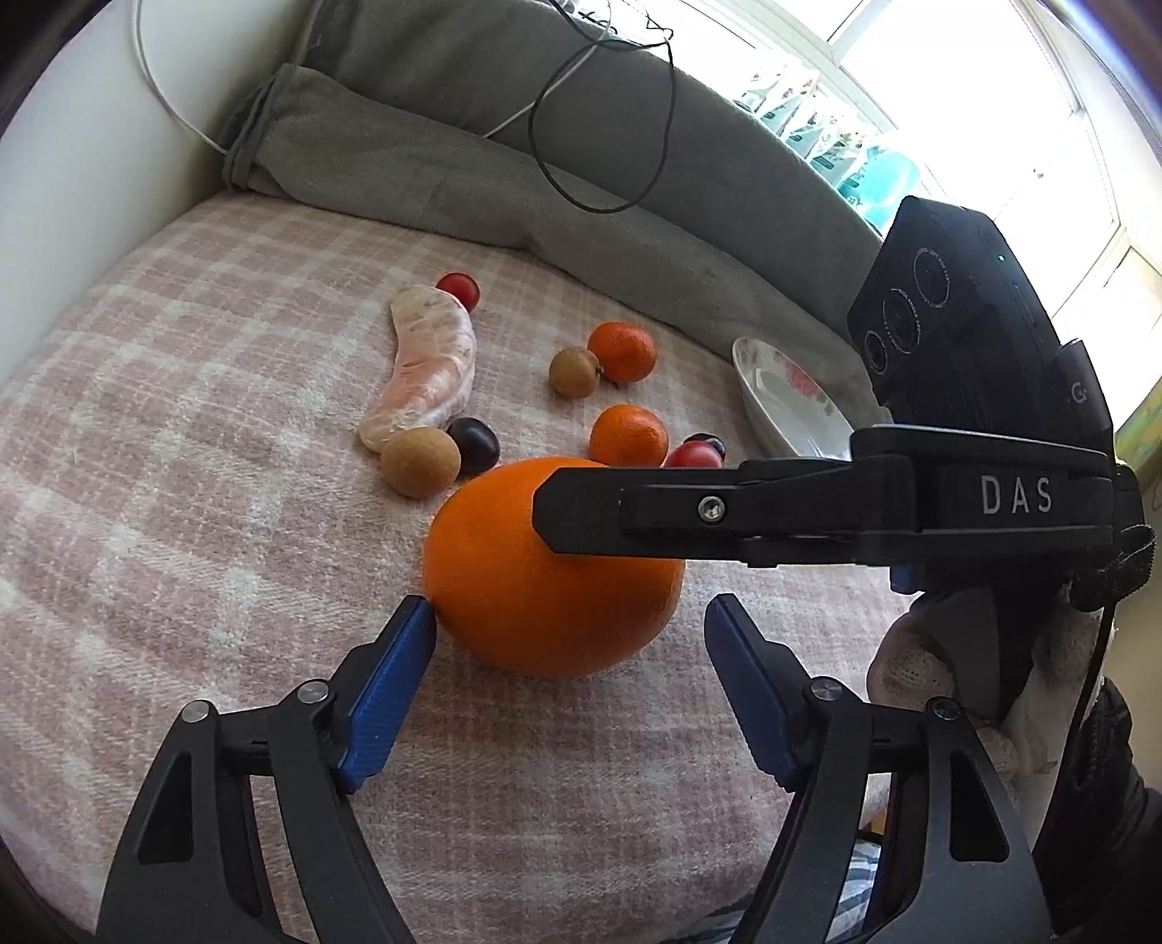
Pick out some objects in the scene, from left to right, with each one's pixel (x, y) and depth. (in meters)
1. brown round fruit: [421, 462]; 0.144 m
2. plastic-wrapped sausage: [430, 383]; 0.164 m
3. small red fruit: [462, 286]; 0.220 m
4. black round fruit: [478, 446]; 0.169 m
5. large orange fruit: [521, 606]; 0.101 m
6. gray cloth: [555, 240]; 0.294 m
7. brown round fruit: [574, 373]; 0.217 m
8. large orange fruit: [625, 353]; 0.242 m

